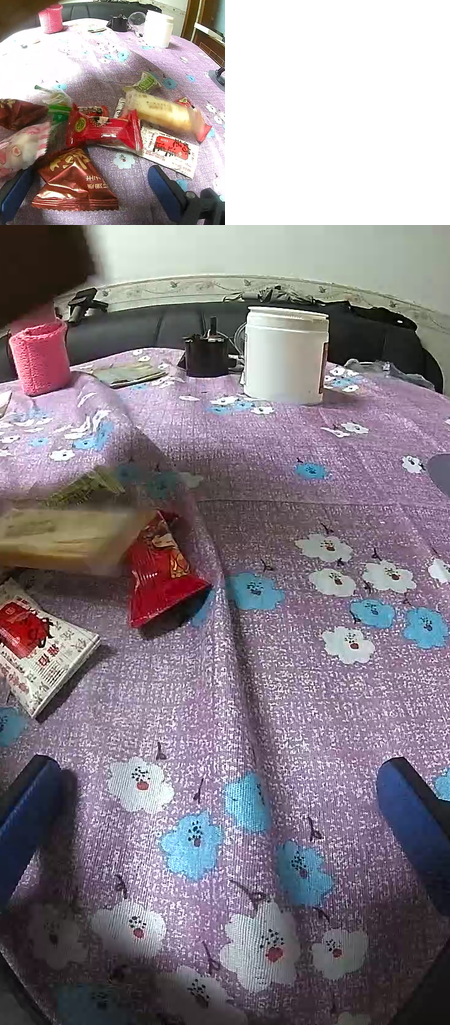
The image puts the dark red triangular pack at <73, 183> at a depth of 69 mm.
The image puts the white-and-red sachet at <169, 150> at a depth of 118 mm.
The image puts the purple flowered tablecloth at <83, 66> at a depth of 210 mm.
The image puts the pale yellow cake roll at <165, 112> at a depth of 133 mm.
The image puts the spot at pixel <142, 25> at a depth of 447 mm.
The image puts the bright red bar at <105, 130> at a depth of 108 mm.
